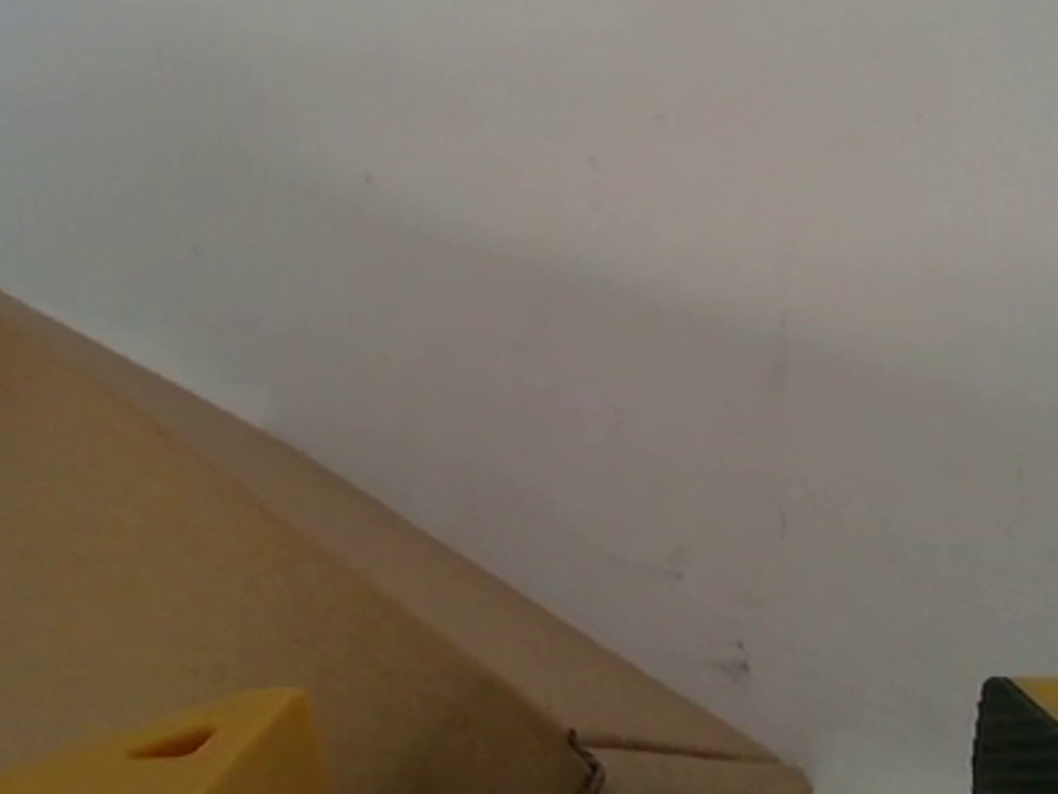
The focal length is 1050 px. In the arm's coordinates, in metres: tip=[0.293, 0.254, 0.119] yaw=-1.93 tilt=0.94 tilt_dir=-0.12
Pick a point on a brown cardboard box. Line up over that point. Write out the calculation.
Brown cardboard box: pixel (70, 547)
Spot straight below the gripper: (842, 788)
Error right in the image: about -0.081 m
Error up in the image: about 0.025 m
Image right, in the arm's axes = (cos(yaw), sin(yaw)) = (cos(-1.93), sin(-1.93)) = (-0.352, -0.936)
Image up, in the arm's axes = (-sin(yaw), cos(yaw)) = (0.936, -0.352)
Move = error right * image right + error up * image up = -0.081 * (-0.352, -0.936) + 0.025 * (0.936, -0.352) = (0.052, 0.067) m
New position = tip + move = (0.293, 0.254) + (0.052, 0.067) = (0.345, 0.321) m
Distance to move = sqrt(0.052^2 + 0.067^2) = 0.085 m
Lined up already (within 0.02 m)? 0.085 >= 0.02, so no
